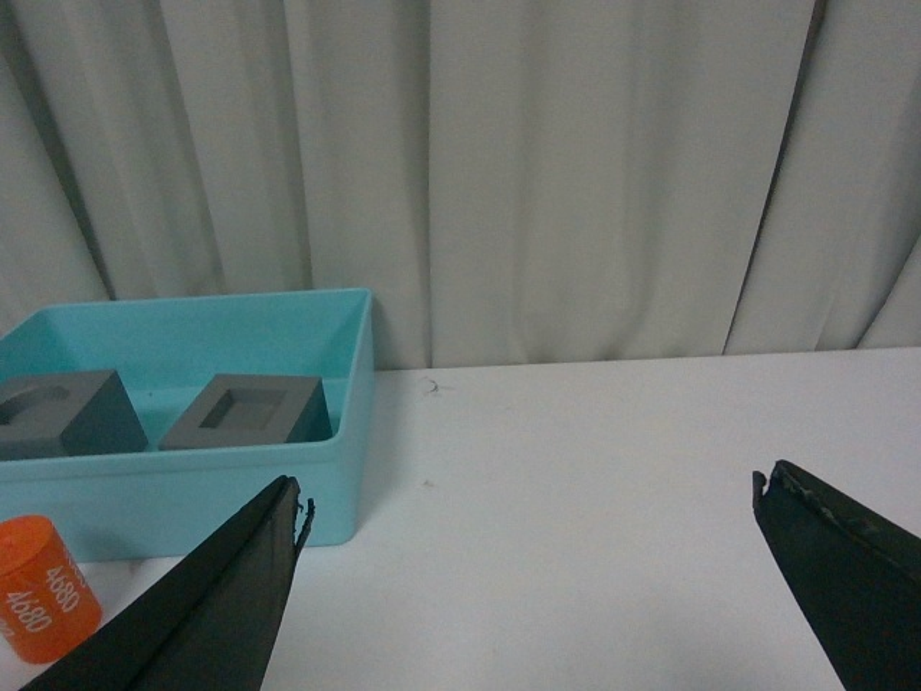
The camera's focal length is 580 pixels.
Operator: What is the distance that the fingertips are from the blue box at <151, 503>?
(A) 0.238 metres
(B) 0.356 metres
Robot: B
Operator: In the wrist cam, what up/down offset separates the end effector's pointing axis from the orange cylinder?
(A) up 0.224 metres
(B) down 0.224 metres
Robot: B
Operator: How far should you strafe to line up with the orange cylinder?
(A) left 0.248 metres
(B) right 0.248 metres
Robot: A
Operator: After going 0.3 metres forward, am I still short of the orange cylinder?
(A) No
(B) Yes
Robot: A
